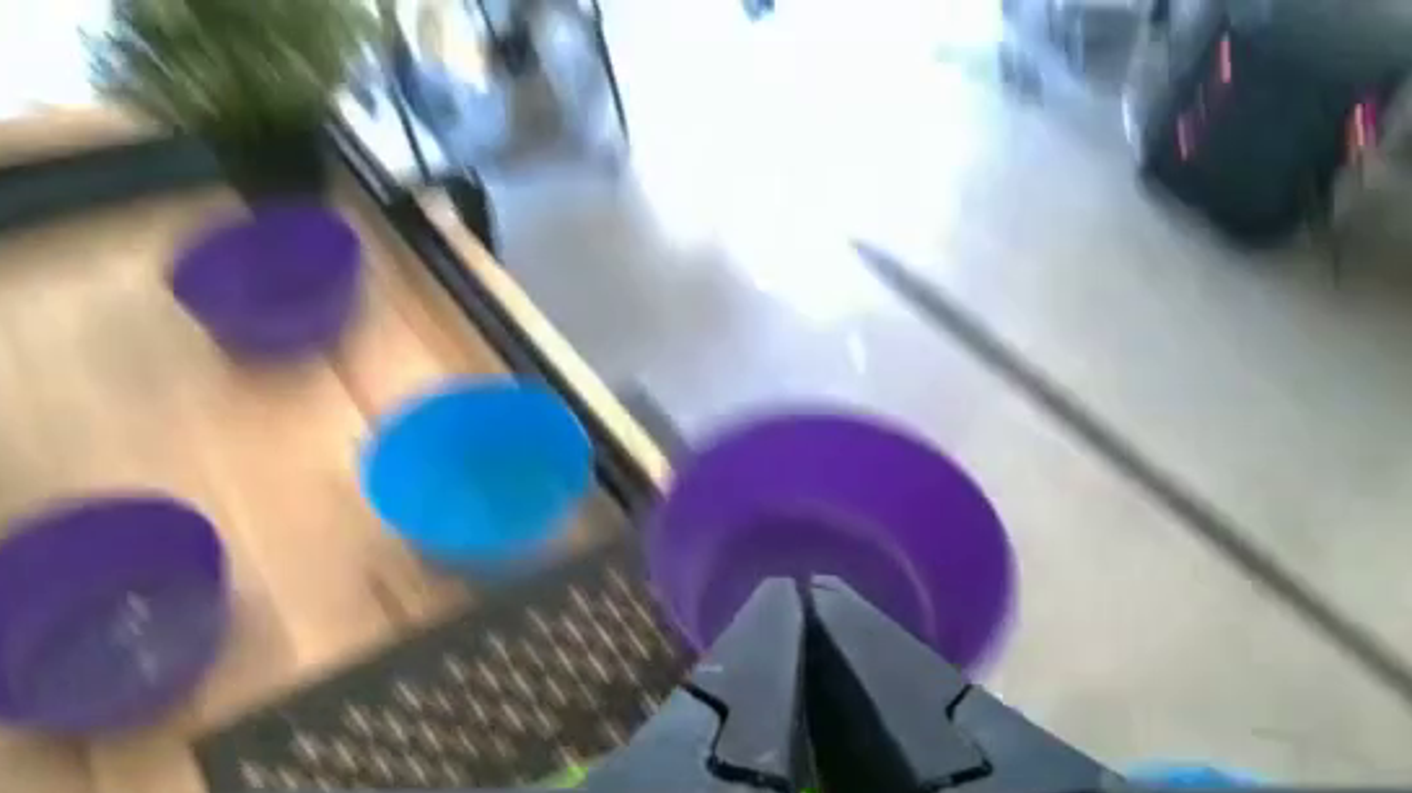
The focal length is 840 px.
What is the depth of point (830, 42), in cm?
307.2
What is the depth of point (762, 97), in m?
2.741
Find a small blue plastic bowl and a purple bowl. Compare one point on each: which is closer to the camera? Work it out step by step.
Small blue plastic bowl: at (480, 452), depth ≈ 49.6 cm
Purple bowl: at (76, 625), depth ≈ 41.0 cm
Comparison: 41.0 < 49.6
Answer: purple bowl
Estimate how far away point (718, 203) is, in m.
2.315
